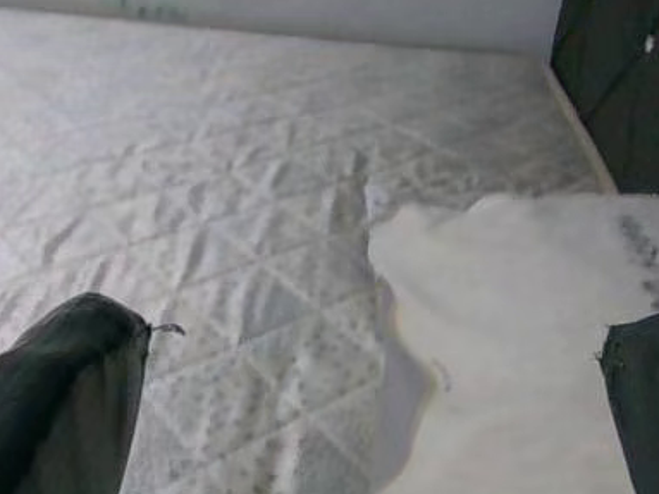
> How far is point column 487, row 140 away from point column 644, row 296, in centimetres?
Approximately 60.6 centimetres.
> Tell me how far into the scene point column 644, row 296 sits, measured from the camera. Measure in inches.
About 17.6 inches.
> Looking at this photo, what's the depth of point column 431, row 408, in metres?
Maybe 0.427 metres.
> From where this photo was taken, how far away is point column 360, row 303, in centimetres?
Maybe 69.9 centimetres.
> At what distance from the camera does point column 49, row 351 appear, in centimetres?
7.5 centimetres from the camera.
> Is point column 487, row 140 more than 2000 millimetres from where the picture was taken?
Nope
